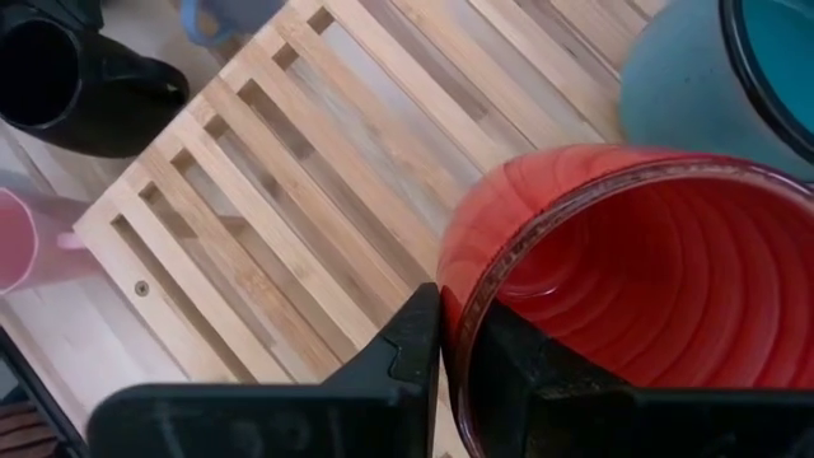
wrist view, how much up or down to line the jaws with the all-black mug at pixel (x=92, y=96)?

up: 4.6 centimetres

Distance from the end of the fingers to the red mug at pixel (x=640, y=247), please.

8.0 centimetres

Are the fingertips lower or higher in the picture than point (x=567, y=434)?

higher

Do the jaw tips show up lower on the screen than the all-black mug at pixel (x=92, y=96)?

yes

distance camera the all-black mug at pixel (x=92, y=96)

29.5 centimetres

